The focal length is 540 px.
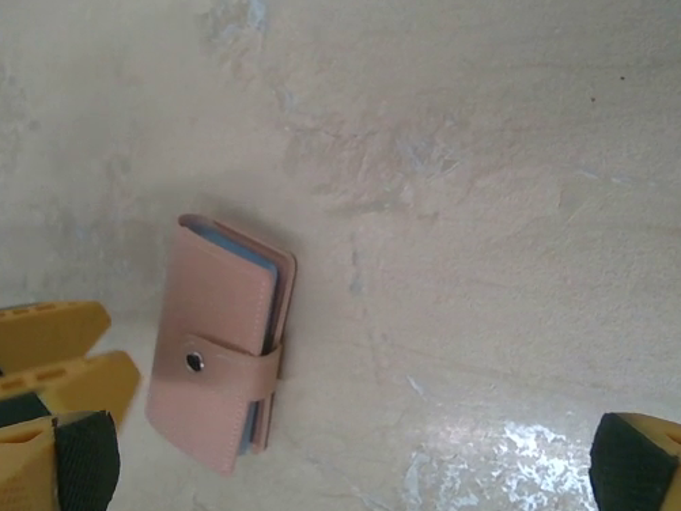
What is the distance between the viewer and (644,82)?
0.14 meters

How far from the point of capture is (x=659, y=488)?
0.07 m

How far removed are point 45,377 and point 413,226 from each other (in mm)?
143

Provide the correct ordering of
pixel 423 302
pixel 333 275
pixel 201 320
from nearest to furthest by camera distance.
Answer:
1. pixel 423 302
2. pixel 333 275
3. pixel 201 320

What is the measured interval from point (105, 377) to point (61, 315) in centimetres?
11.1

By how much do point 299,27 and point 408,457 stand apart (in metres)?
0.18

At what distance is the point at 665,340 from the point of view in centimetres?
14.6

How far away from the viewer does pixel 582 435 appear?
164 mm

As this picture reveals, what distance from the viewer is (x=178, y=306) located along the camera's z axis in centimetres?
25.6

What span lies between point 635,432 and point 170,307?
21.9 cm

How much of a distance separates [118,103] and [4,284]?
0.27 meters

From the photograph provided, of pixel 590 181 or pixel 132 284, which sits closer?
pixel 590 181

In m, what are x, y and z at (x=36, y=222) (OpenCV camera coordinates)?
(-0.242, -0.026, 0.426)

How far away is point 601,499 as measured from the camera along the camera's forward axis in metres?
0.09

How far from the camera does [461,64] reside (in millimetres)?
177

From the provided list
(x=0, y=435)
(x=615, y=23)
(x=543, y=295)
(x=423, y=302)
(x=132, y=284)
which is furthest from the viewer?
(x=132, y=284)

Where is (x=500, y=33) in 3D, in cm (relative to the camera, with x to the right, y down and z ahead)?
(5.1, -7.1, 16.7)

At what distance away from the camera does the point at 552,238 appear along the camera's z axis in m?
0.16

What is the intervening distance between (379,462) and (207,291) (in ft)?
0.34

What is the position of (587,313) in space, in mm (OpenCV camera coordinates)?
(74, 17, 159)

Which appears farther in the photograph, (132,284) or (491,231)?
(132,284)

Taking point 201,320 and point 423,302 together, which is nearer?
point 423,302

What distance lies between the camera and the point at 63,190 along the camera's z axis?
1.275 feet
